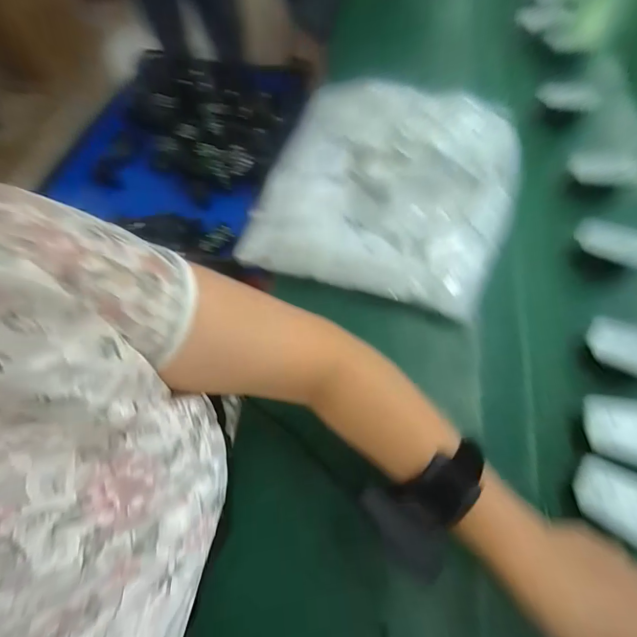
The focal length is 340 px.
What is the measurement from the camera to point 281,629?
0.314 meters

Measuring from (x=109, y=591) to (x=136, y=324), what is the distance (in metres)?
0.134

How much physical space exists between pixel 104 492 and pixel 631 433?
15.87 inches

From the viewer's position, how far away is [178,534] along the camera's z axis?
0.630 feet

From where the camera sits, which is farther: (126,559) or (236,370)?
(236,370)

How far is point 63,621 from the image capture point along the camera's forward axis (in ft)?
0.485

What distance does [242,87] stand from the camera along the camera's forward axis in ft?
2.658

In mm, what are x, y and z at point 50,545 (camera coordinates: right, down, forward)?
(-109, 92, 138)

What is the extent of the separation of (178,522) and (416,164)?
432mm

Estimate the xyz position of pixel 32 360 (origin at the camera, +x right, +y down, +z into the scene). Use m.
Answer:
(-0.108, 0.016, 0.127)

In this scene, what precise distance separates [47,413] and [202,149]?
29.87 inches

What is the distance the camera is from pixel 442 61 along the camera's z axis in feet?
3.985

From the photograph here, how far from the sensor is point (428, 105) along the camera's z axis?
0.415 metres

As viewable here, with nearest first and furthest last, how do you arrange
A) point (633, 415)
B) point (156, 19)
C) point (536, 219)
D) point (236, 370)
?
point (236, 370)
point (633, 415)
point (536, 219)
point (156, 19)

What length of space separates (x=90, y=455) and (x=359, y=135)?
44.5 centimetres

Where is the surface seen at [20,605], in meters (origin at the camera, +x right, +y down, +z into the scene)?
(-0.113, 0.109, 0.129)

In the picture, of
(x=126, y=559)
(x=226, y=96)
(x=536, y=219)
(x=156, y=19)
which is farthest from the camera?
(x=156, y=19)

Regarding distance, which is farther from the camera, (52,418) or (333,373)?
(333,373)

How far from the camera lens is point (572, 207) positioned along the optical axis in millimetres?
426

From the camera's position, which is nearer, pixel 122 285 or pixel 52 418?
pixel 52 418

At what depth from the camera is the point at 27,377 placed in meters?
0.126

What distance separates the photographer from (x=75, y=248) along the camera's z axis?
15.4 cm

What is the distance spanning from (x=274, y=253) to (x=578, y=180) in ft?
1.307
